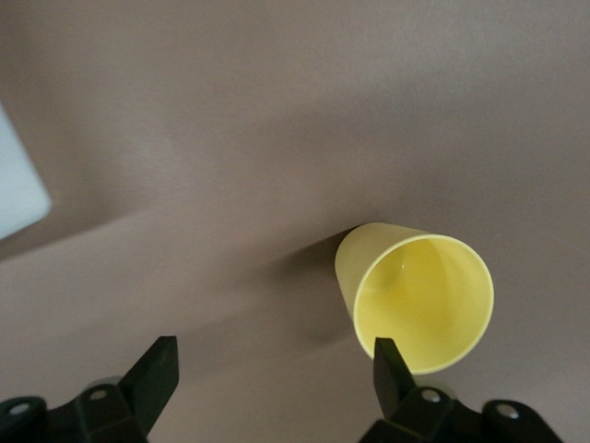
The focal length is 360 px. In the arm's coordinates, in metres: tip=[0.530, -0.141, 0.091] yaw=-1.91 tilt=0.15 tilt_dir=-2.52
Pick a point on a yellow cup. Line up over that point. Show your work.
Yellow cup: pixel (417, 288)
Going straight down, the gripper lands at: (267, 288)
Gap right in the picture ~ 0.103 m
Gap up in the picture ~ 0.002 m
Picture right, in the arm's axes = (cos(yaw), sin(yaw)) = (cos(-1.91), sin(-1.91)) = (-0.333, -0.943)
Picture up, in the arm's axes = (-sin(yaw), cos(yaw)) = (0.943, -0.333)
Move = gap right * picture right + gap up * picture up = 0.103 * (-0.333, -0.943) + 0.002 * (0.943, -0.333) = (-0.032, -0.098) m
New position = tip + move = (0.530, -0.141) + (-0.032, -0.098) = (0.498, -0.239) m
Length of the move = sqrt((-0.032)**2 + (-0.098)**2) = 0.103 m
Lined up already (within 0.02 m)? 0.103 >= 0.02, so no
